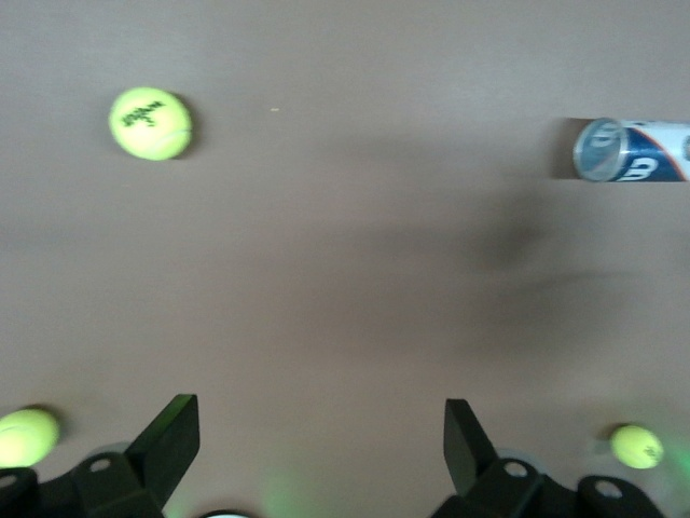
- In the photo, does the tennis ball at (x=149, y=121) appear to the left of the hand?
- yep
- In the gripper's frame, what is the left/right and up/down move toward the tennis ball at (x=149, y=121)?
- Move 17.4 centimeters left and 17.3 centimeters up.
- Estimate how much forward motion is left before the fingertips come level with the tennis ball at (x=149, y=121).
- Roughly 23.4 centimeters ahead of the tips.
